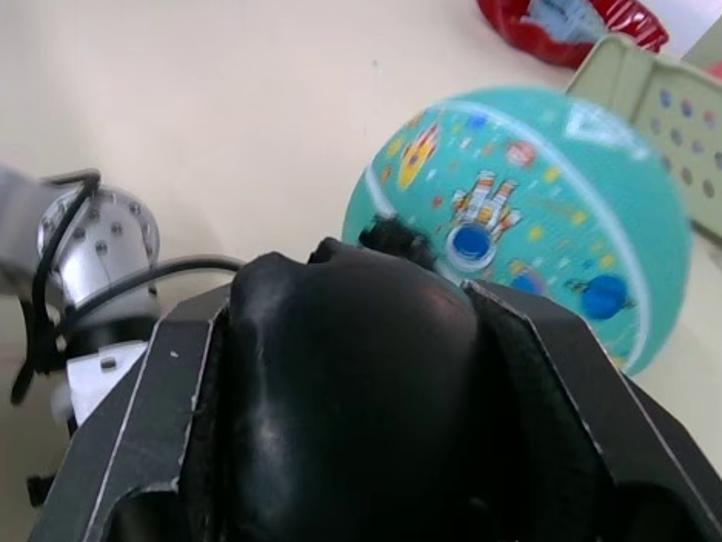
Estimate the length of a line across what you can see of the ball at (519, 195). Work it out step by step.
True size: about 14.5 cm
Opposite edges: (392, 136), (687, 273)
Size in the image = sqrt((687 - 392)^2 + (273 - 136)^2) = 325 px
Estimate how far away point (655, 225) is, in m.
0.245
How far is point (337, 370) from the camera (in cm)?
7.0
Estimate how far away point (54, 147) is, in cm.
44.6
